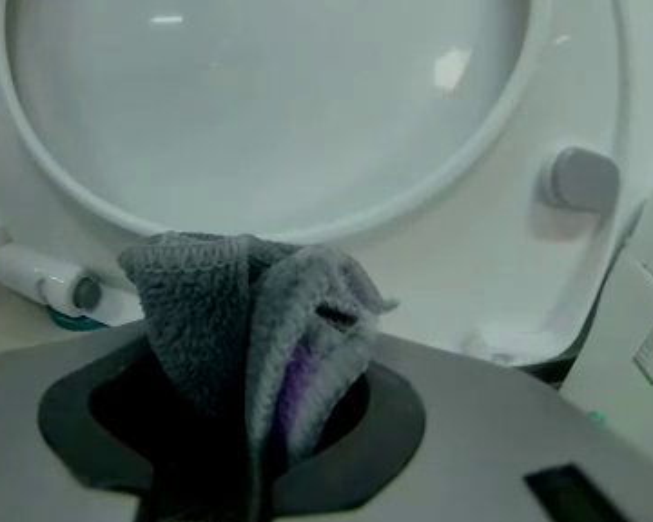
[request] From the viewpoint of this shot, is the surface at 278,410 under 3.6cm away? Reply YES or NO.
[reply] NO
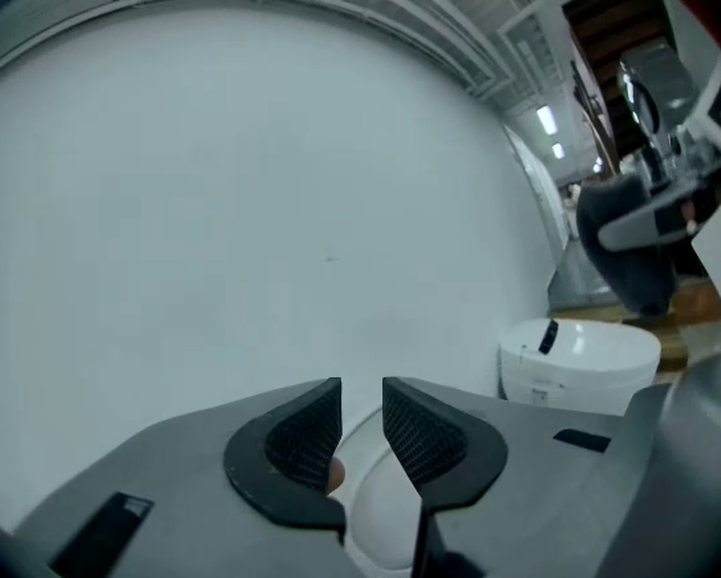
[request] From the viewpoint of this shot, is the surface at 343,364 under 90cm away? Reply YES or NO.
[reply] YES
